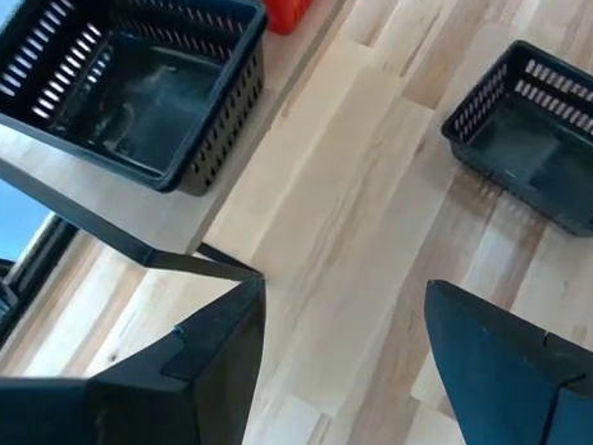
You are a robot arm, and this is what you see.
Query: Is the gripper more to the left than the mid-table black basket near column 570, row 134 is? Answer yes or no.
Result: yes
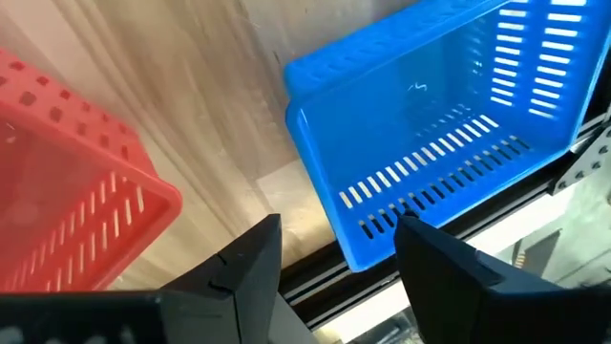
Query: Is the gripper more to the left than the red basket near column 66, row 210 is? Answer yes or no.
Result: no
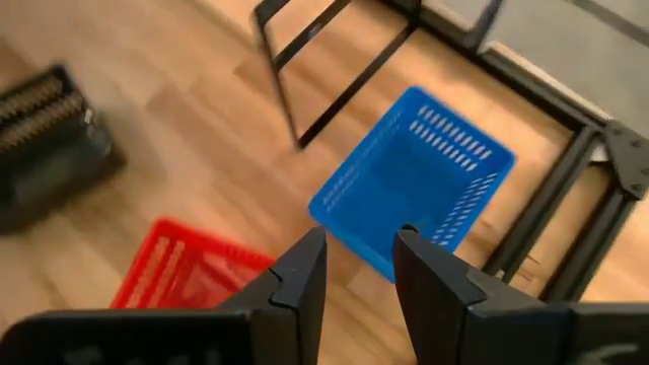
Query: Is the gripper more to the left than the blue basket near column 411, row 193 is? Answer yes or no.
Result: yes
